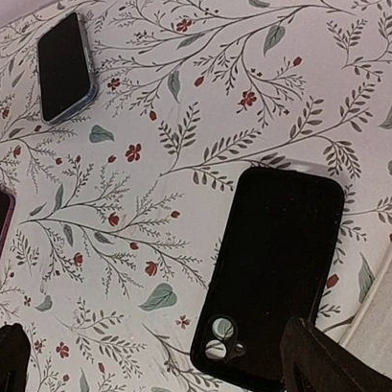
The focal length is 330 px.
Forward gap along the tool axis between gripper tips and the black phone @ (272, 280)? approx. 9 centimeters
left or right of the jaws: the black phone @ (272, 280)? right
